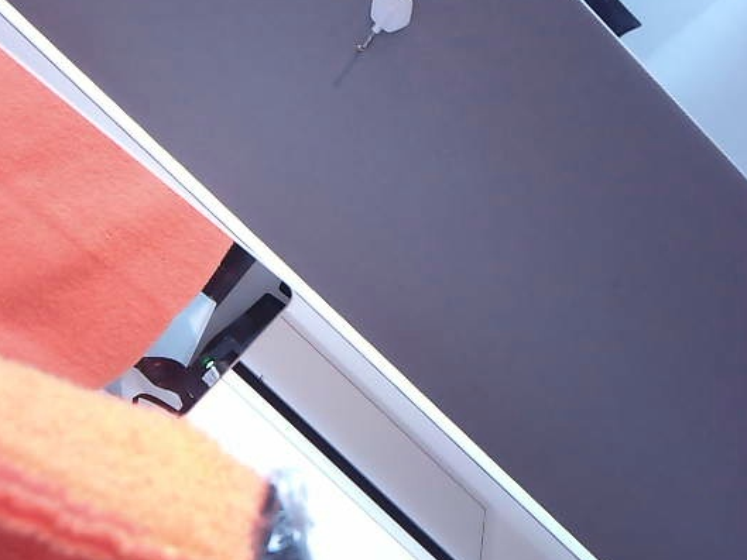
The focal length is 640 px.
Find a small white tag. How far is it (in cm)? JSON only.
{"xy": [391, 9], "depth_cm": 46.6}
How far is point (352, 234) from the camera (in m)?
0.56
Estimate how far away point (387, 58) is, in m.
0.48
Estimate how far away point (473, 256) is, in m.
0.54
